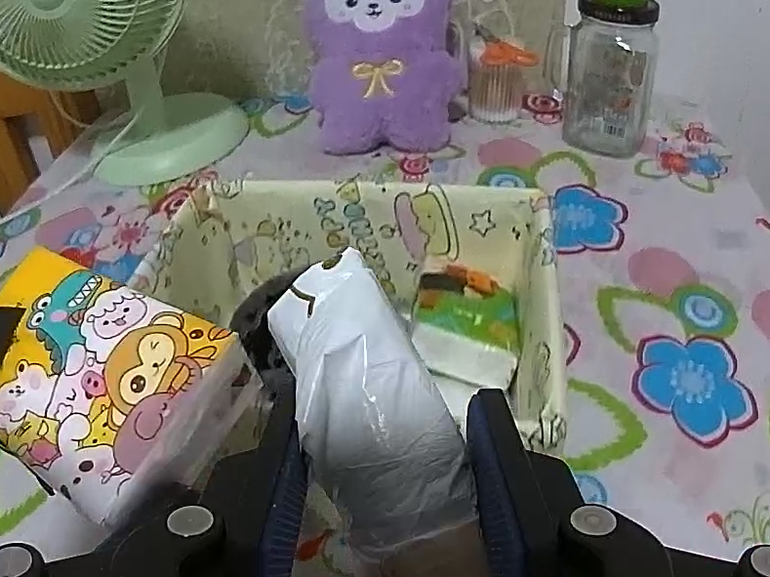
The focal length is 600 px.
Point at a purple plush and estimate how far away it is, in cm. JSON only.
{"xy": [383, 44], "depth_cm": 49.9}
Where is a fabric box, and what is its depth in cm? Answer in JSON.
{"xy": [541, 290], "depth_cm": 25.5}
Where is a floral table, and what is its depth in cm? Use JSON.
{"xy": [686, 367], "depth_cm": 32.5}
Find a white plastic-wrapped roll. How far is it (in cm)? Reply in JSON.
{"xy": [364, 396], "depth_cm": 10.8}
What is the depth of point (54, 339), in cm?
12.4
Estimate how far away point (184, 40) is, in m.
0.63
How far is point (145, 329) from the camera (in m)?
0.12
